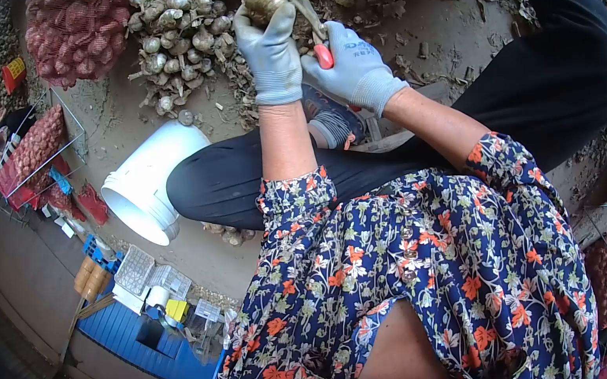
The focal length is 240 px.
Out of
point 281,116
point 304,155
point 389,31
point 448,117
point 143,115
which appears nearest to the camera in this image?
point 448,117

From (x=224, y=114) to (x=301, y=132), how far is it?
513 millimetres

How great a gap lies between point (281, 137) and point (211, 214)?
0.203 metres

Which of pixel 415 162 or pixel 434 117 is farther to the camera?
pixel 415 162

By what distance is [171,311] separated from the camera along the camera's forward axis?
4.698 m

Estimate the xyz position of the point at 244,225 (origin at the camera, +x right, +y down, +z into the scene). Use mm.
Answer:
(-104, 63, 418)

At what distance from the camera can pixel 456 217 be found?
0.630 feet

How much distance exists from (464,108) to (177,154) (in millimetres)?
733

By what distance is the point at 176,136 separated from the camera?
718 millimetres

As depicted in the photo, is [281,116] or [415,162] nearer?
[281,116]

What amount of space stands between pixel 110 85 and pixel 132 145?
1.139 feet

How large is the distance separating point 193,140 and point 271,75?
57.2cm

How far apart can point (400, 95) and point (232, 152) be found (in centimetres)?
28.8

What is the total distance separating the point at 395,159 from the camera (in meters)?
0.361

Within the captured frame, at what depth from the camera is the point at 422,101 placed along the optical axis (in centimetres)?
24.2

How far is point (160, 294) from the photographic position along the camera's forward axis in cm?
249.5

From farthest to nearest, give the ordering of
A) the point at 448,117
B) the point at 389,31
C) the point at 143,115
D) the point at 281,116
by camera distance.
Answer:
the point at 143,115, the point at 389,31, the point at 281,116, the point at 448,117

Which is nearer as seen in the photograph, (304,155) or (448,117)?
(448,117)

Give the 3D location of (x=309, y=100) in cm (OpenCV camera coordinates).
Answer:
(1.4, -21.5, 56.1)

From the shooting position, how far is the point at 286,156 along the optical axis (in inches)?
12.26

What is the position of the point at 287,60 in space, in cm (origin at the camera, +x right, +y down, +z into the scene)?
(-2.0, -14.9, 25.3)

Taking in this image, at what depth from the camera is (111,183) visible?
568mm

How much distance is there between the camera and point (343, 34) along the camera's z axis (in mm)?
257
